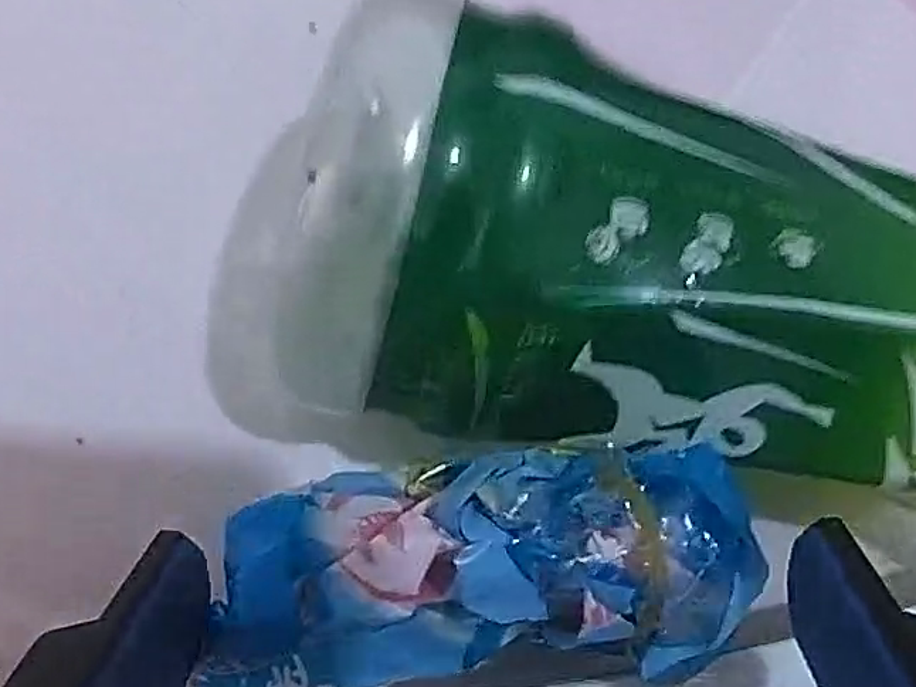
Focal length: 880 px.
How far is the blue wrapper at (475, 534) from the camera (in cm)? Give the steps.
True span: about 2.6 cm
Endpoints: (471, 458), (484, 662)
Span in pixels = sqrt((484 - 471)^2 + (662 - 458)^2) = 204 px
Depth = focal length * true span / span in pixels = 880 * 2.6 / 204 = 11.2 cm
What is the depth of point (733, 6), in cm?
22.4
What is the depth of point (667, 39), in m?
0.214
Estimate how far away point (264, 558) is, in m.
0.105
